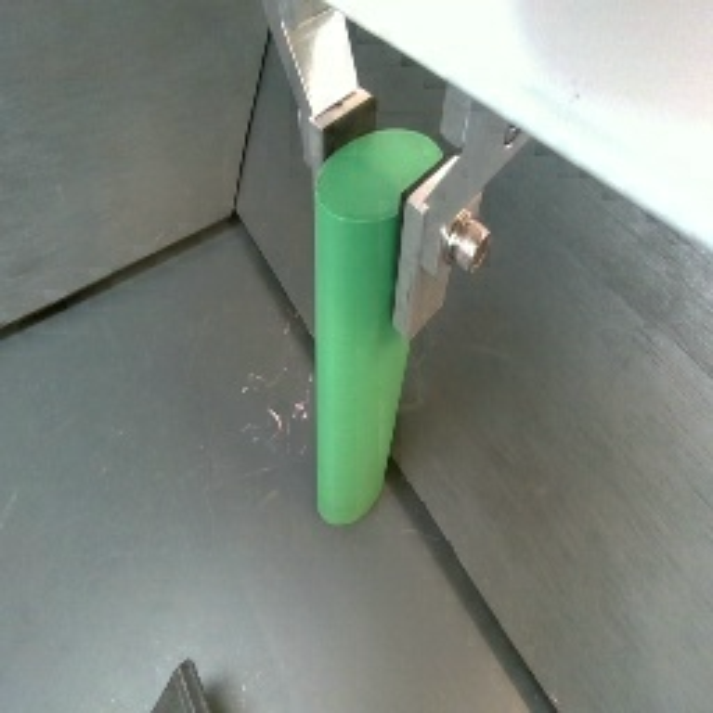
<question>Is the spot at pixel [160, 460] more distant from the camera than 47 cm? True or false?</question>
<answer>false</answer>
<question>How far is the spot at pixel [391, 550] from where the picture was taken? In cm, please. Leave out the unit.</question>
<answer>22.6</answer>
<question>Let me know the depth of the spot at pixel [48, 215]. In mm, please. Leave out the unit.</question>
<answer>274</answer>
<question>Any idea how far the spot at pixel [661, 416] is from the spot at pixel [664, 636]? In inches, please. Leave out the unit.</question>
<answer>2.6</answer>
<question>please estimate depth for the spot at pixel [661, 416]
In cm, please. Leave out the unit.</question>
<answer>17.8</answer>
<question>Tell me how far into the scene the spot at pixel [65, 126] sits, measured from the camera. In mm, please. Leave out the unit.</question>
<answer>274</answer>
